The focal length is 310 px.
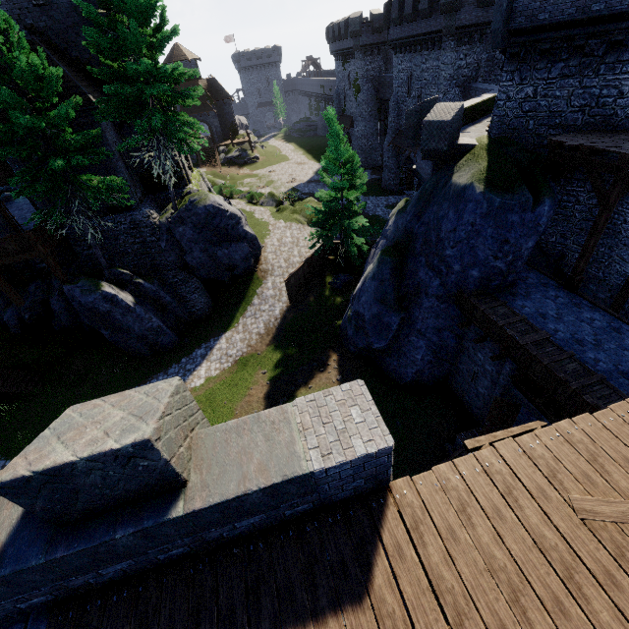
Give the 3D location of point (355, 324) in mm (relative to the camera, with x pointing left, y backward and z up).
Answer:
(-2411, -18594, -610)

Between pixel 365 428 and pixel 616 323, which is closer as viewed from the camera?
pixel 365 428

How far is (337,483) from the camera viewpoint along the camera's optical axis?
371 centimetres

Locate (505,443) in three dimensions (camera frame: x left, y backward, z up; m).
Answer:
(-2.64, -4.34, -1.78)

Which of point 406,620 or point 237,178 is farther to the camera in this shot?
point 237,178

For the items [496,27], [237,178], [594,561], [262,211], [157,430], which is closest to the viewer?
[157,430]

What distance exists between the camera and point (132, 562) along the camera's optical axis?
11.6 ft

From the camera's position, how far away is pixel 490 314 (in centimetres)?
1209

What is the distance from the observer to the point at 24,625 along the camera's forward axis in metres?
3.53

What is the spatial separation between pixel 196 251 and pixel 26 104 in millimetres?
9835

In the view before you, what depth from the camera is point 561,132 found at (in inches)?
481

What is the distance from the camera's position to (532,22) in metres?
10.9

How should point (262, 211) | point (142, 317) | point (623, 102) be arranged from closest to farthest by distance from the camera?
point (623, 102)
point (142, 317)
point (262, 211)

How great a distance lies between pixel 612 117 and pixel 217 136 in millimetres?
57181

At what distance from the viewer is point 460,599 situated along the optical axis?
321 cm

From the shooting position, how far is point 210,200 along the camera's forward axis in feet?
64.3

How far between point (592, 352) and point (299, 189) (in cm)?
3889

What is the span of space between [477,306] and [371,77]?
43356 mm

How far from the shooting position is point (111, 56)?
1459 centimetres

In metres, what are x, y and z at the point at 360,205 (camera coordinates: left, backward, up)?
(-3.43, -23.59, 8.15)

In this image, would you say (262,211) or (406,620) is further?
(262,211)

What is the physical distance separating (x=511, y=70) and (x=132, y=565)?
17865 millimetres

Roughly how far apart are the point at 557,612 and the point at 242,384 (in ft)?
56.2
